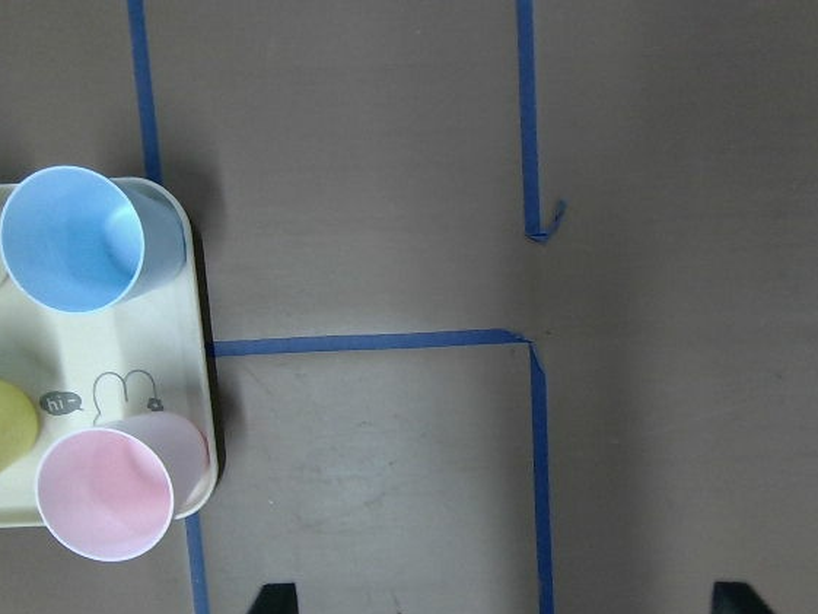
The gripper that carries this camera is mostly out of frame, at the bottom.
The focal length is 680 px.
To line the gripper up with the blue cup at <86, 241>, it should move 24.5 cm to the left and 9.7 cm up.
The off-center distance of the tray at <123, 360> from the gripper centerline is 23.7 cm to the left.
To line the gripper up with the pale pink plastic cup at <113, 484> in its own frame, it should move 23.4 cm to the left and 5.7 cm down.
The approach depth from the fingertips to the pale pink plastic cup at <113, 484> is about 26.3 cm.
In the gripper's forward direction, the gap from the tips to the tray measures 29.1 cm.
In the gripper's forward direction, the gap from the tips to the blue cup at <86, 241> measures 26.9 cm.
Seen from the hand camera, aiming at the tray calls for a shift up.
